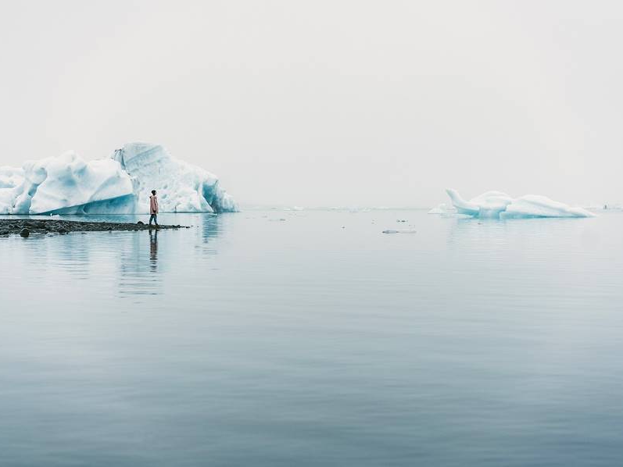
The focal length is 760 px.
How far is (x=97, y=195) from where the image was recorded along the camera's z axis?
68.2 m

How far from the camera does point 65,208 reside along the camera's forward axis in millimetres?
69422

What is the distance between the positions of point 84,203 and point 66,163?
4773 millimetres

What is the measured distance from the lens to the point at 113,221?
197 feet

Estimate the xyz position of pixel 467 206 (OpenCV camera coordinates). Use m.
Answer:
(15.60, -2.70, 75.80)

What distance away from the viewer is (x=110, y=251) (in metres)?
24.7

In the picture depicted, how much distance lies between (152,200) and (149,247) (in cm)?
1402

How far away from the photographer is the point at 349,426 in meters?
5.49

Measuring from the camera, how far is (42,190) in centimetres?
6713

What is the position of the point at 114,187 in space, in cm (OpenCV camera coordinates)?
(-1773, -412, 6849)

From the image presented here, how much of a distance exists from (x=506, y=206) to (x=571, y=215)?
24.5 ft

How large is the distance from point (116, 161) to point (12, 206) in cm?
1069

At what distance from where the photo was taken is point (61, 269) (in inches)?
727

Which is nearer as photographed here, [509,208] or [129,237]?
[129,237]

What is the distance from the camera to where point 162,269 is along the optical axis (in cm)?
1861

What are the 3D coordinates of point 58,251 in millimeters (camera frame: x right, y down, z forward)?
(-8159, 592, 24530)

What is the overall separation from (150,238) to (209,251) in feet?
26.3

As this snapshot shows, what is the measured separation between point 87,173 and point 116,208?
26.5 feet

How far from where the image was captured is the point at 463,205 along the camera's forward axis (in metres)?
75.8
